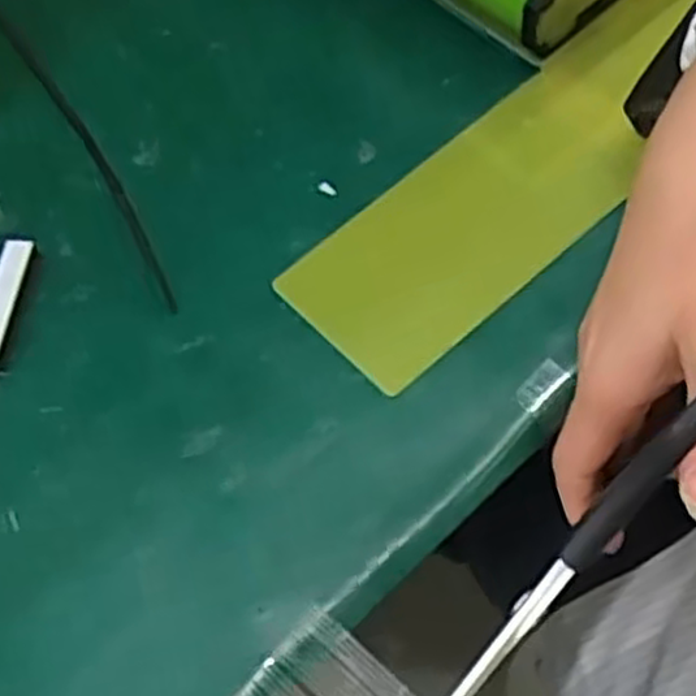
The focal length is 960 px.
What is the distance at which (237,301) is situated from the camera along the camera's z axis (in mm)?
350

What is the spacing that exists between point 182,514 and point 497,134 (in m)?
0.189

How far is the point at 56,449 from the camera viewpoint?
33.0cm

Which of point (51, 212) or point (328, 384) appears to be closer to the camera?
point (328, 384)

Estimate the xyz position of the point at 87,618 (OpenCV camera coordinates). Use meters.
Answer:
(-0.081, 0.085, 0.298)

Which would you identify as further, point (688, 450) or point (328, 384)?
point (328, 384)

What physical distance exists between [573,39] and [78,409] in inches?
9.60

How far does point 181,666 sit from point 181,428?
80mm

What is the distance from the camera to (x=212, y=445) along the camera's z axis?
1.056 ft

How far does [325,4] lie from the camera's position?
0.422 meters

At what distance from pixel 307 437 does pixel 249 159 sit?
0.124 meters

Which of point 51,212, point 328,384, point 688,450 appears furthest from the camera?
point 51,212

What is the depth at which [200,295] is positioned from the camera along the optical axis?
351 mm

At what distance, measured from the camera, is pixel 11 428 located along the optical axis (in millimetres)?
334

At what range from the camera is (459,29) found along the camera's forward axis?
40.7 cm

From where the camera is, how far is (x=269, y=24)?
421 mm

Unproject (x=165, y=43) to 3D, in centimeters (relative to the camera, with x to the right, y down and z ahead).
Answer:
(-7.6, -12.6, 41.4)

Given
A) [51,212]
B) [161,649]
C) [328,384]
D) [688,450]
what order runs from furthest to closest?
[51,212]
[328,384]
[161,649]
[688,450]

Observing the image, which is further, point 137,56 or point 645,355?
point 137,56

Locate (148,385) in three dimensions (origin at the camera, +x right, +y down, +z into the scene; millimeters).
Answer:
(-69, 14, 339)

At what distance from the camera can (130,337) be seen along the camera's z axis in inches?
13.69

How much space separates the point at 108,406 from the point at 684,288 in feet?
0.637

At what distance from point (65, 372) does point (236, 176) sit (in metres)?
0.102
